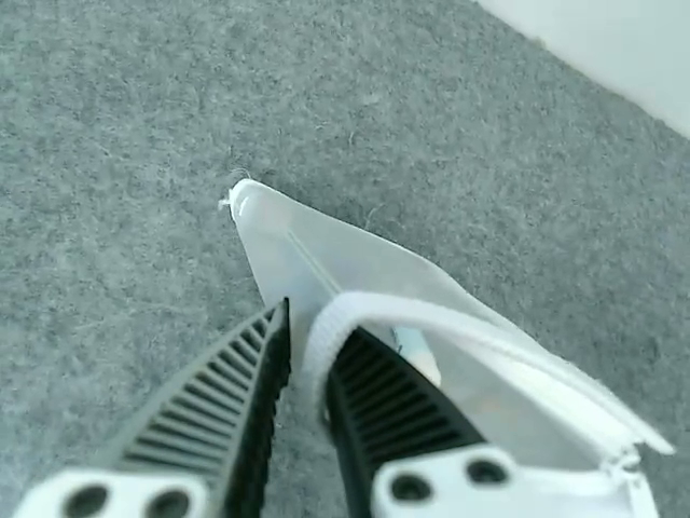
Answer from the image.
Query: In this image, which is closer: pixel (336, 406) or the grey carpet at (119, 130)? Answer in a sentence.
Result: Of the two, pixel (336, 406) and the grey carpet at (119, 130), the one nearest the camera is pixel (336, 406).
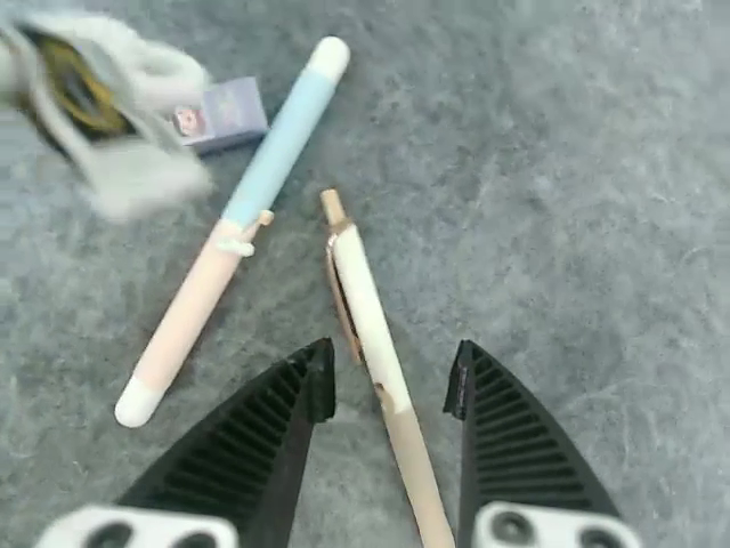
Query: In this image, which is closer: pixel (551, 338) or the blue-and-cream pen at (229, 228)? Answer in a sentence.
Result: Of the two, pixel (551, 338) and the blue-and-cream pen at (229, 228), the one nearest the camera is the blue-and-cream pen at (229, 228).
